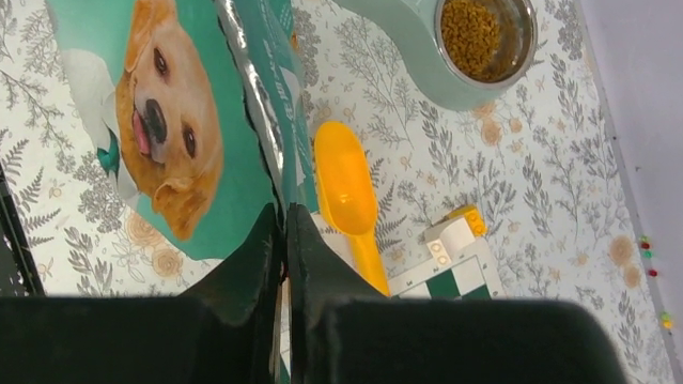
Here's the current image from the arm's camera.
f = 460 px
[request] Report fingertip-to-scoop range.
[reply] around 331 millimeters
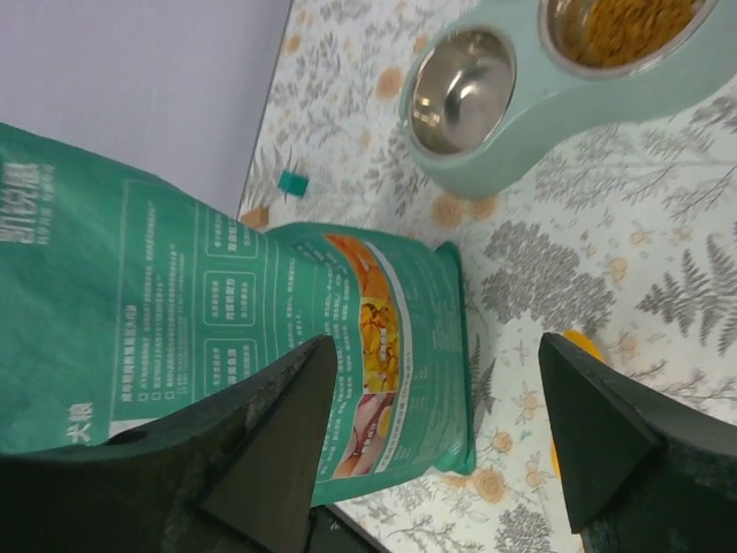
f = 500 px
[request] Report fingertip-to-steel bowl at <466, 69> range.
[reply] around 377 millimeters
